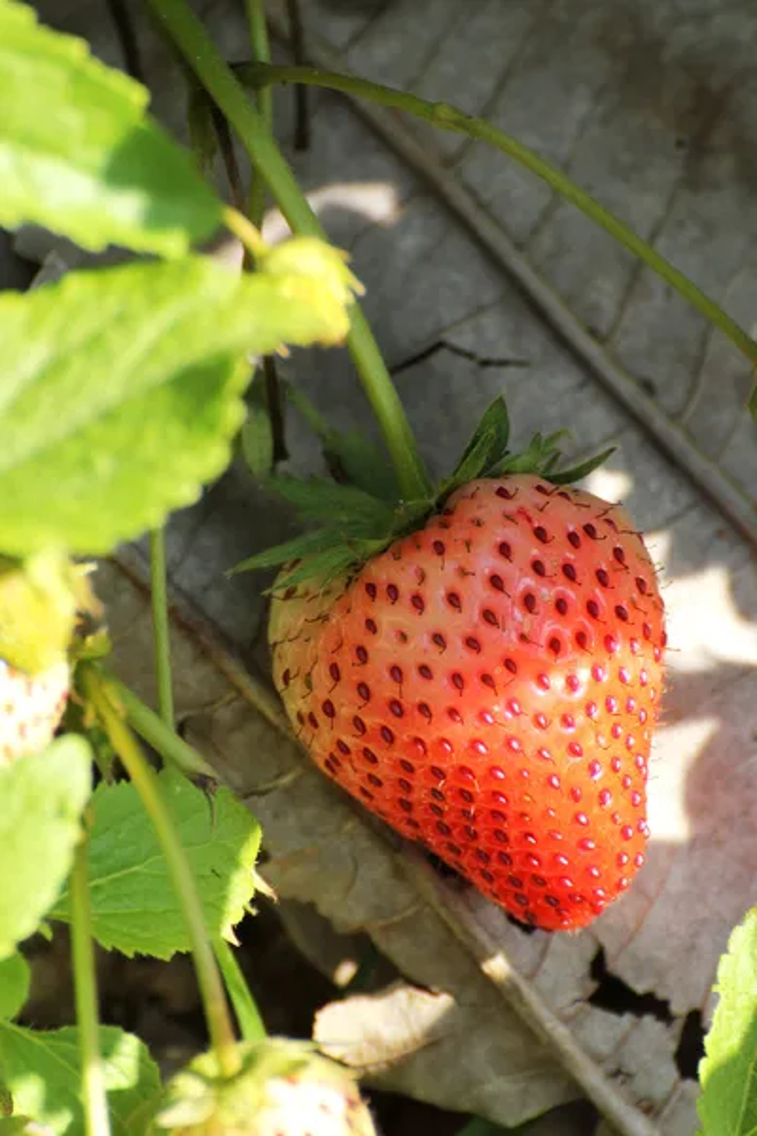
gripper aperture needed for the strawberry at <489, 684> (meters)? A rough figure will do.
0.03 meters

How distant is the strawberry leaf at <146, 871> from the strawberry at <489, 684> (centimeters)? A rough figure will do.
3 centimeters

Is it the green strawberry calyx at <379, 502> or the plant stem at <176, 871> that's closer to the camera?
the plant stem

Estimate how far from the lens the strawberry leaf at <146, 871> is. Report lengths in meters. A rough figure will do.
0.17 meters

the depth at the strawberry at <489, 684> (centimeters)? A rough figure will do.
18 centimeters

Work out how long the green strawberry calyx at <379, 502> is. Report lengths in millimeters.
35 millimeters

